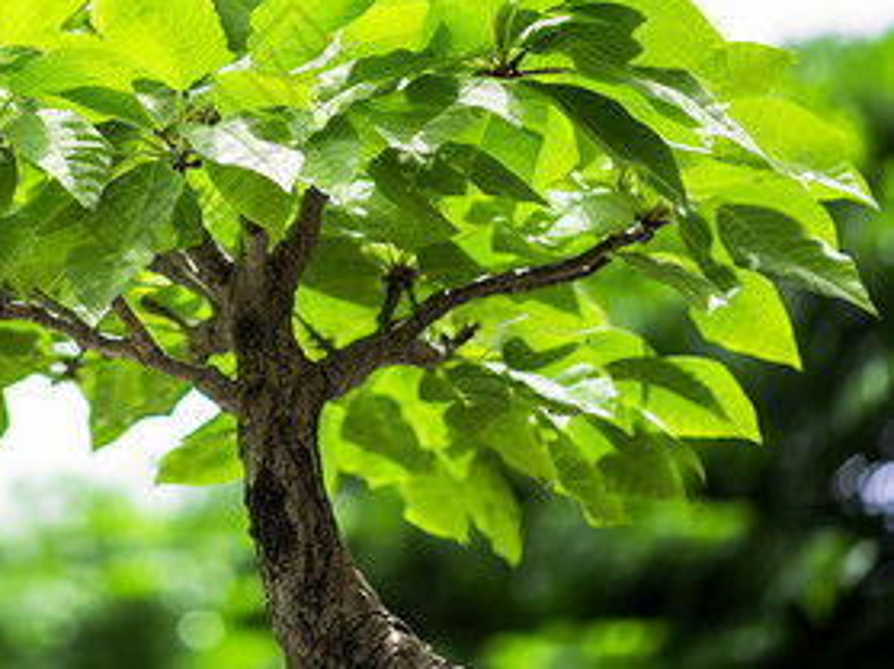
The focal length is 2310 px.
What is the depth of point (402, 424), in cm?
121.4
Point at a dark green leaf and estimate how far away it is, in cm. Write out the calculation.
Location: (789, 254)
Opposite edges: (719, 216), (876, 312)
Apparent size = sqrt((876 - 719)^2 + (312 - 216)^2) = 184 px
Real size: about 8.1 cm
Depth = focal length * real size / apparent size = 2310 * 8.1 / 184 = 101.7 cm
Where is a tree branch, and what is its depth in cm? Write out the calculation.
Location: (459, 296)
Opposite edges: (325, 376), (664, 216)
Apparent size = sqrt((664 - 325)^2 + (376 - 216)^2) = 375 px
Real size: about 18.0 cm
Depth = focal length * real size / apparent size = 2310 * 18.0 / 375 = 110.9 cm
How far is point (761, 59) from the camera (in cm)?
102.3
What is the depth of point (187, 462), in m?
1.263
